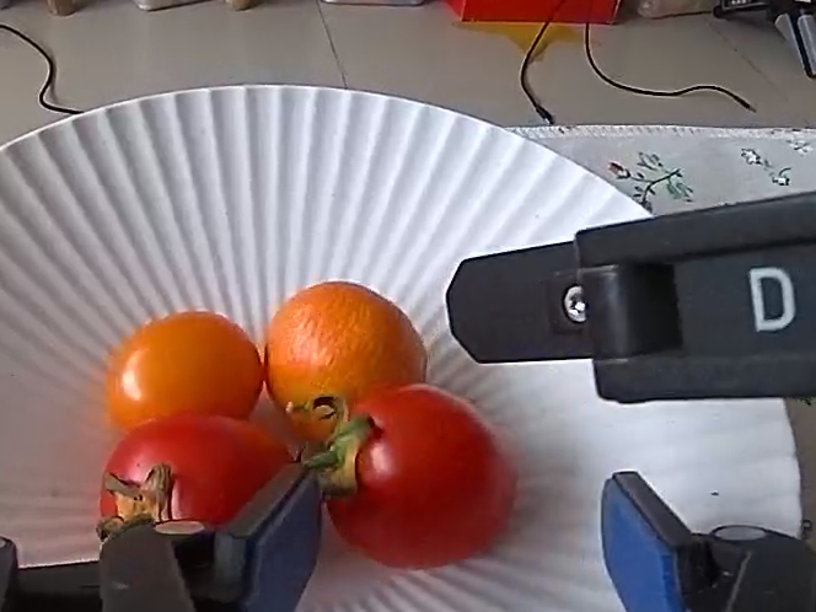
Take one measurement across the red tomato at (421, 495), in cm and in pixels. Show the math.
Real size ~ 3.5 cm
Endpoints: (404, 388), (434, 567)
Size in pixels = sqrt((434 - 404)**2 + (567 - 388)**2) = 181 px
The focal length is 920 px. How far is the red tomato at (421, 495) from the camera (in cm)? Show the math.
Depth = focal length * real size / size in pixels = 920 * 3.5 / 181 = 17.8 cm
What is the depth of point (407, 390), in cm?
17.9
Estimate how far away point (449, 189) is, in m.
0.241
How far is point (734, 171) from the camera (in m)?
0.334
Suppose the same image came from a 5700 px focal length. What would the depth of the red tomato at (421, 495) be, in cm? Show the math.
Depth = focal length * real size / size in pixels = 5700 * 3.5 / 181 = 110.2 cm
